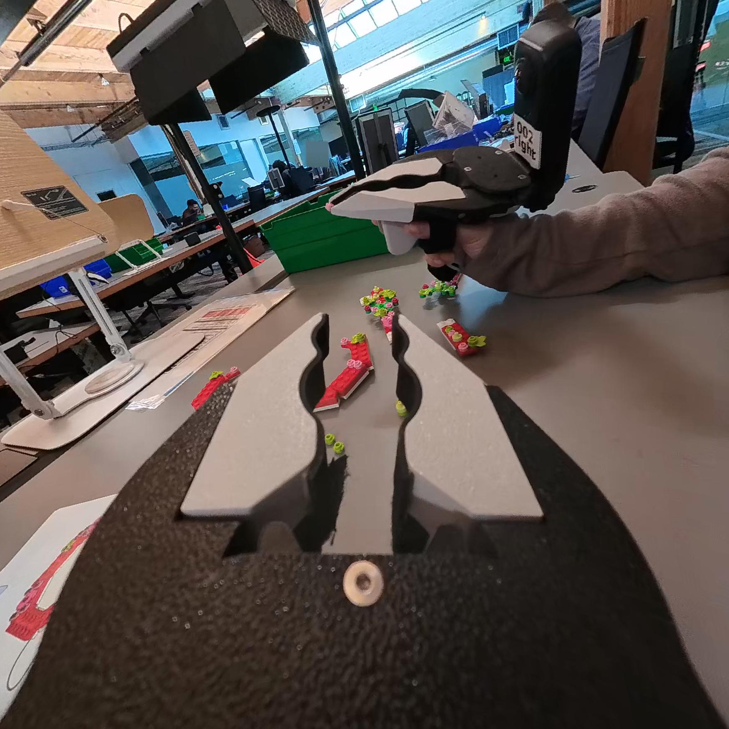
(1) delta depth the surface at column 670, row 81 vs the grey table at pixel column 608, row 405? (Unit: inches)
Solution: 46.1 in
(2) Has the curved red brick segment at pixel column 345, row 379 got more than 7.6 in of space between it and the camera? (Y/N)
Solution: Y
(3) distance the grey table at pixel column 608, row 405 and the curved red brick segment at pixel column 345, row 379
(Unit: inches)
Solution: 6.8 in
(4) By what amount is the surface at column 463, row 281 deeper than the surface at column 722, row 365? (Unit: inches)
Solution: 7.7 in
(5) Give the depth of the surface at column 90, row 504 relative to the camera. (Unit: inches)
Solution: 10.2 in
